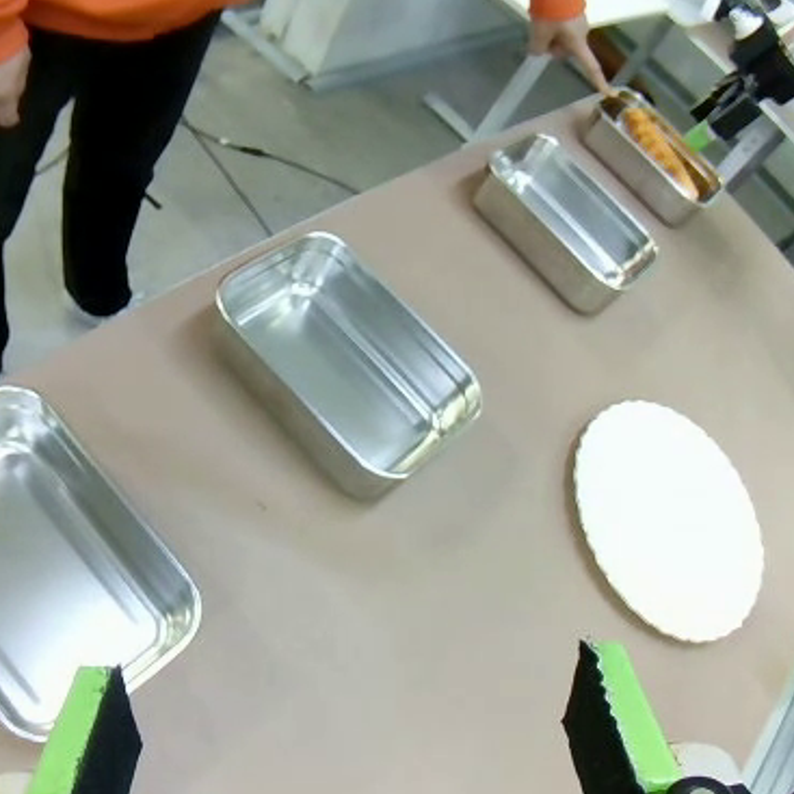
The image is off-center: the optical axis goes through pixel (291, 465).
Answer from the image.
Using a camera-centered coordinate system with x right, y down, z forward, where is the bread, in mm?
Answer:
[440, -430, 857]
